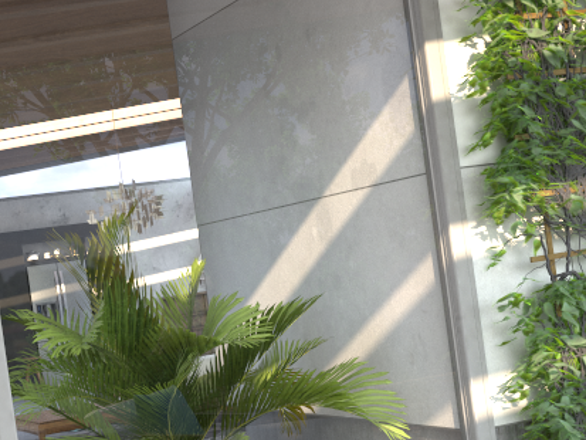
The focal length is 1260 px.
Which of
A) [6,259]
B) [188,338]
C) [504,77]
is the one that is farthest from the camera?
[504,77]

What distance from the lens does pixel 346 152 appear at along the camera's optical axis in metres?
4.46

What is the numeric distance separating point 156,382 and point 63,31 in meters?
1.17

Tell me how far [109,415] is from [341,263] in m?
0.99

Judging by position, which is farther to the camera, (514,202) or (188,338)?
(514,202)

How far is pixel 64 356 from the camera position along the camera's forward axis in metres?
3.92

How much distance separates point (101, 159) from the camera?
4039 millimetres

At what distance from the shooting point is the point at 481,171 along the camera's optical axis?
15.4ft

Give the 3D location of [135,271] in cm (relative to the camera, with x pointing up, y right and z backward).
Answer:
(-17, -51, -405)

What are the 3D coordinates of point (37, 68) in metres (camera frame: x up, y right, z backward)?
(0.48, -0.81, -3.96)

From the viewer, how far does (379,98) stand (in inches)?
179

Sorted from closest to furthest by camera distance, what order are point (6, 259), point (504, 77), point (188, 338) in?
point (6, 259), point (188, 338), point (504, 77)

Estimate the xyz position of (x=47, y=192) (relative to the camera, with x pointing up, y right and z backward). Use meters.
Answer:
(0.09, -0.78, -3.94)

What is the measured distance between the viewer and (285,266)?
4309mm

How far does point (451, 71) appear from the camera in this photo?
15.3 feet

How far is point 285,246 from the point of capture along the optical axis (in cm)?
432

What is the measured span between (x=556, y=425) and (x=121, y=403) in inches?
62.2

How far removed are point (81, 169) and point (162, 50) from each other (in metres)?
0.49

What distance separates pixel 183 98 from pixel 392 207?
0.86 meters

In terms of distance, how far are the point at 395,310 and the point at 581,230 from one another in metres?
0.74

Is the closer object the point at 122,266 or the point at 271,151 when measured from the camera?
the point at 122,266

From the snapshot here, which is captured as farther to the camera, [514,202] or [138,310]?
[514,202]

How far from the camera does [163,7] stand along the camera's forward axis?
419 centimetres
